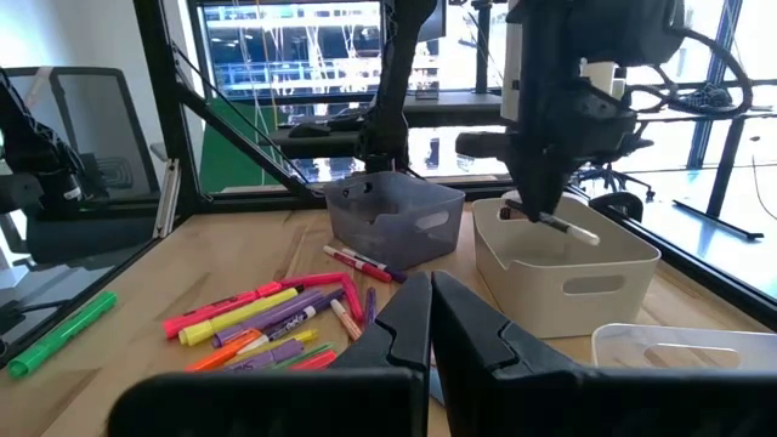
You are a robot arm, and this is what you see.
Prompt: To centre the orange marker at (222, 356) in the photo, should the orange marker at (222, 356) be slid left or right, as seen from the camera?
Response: right

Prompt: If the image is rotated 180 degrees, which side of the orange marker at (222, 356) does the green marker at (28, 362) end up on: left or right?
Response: right

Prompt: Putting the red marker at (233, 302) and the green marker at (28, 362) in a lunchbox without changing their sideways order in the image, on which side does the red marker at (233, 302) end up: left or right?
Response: right

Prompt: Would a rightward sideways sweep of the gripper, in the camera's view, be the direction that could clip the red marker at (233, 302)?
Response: no

